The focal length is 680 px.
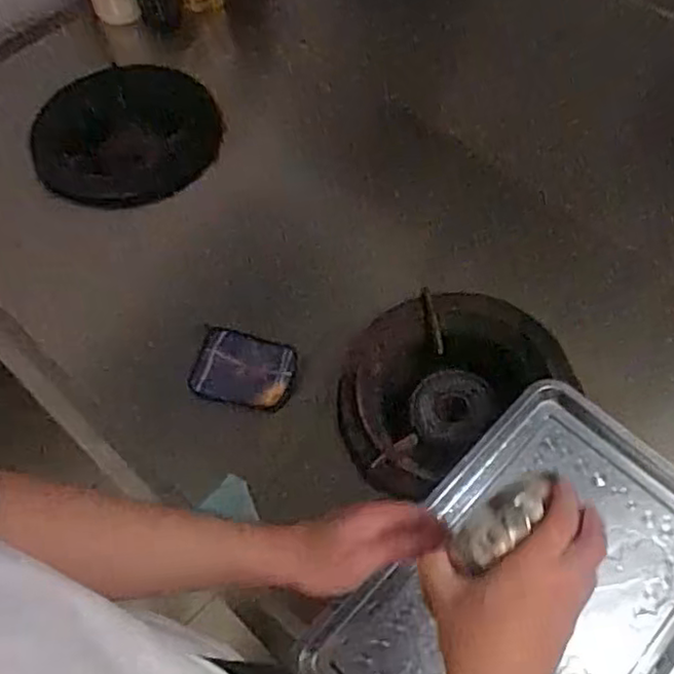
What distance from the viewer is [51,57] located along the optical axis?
130.7 centimetres

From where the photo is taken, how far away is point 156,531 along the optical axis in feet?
1.689

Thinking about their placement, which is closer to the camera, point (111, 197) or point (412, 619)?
point (412, 619)

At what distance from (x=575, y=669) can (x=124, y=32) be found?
1.338m

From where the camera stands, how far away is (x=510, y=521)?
1.543 ft

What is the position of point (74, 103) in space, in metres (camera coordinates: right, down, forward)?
(-0.436, -0.388, 1.230)

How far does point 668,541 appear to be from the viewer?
2.480 feet

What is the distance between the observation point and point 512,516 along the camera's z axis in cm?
47.1

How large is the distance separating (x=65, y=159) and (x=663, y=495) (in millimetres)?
1042

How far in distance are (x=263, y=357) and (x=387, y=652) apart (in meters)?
0.417

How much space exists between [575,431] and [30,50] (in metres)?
1.117

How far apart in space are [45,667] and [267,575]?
0.261 meters

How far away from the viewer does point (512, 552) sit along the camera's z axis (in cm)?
45.9

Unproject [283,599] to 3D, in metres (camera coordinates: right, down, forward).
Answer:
(-0.057, 0.295, 0.751)

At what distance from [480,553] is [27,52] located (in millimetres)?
1202

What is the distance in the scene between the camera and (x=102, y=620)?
0.330 meters

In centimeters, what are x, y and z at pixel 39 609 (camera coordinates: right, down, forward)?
(-12.6, 11.8, 29.9)

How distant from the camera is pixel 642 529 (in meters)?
0.768

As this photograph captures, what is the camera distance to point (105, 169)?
46.90 inches
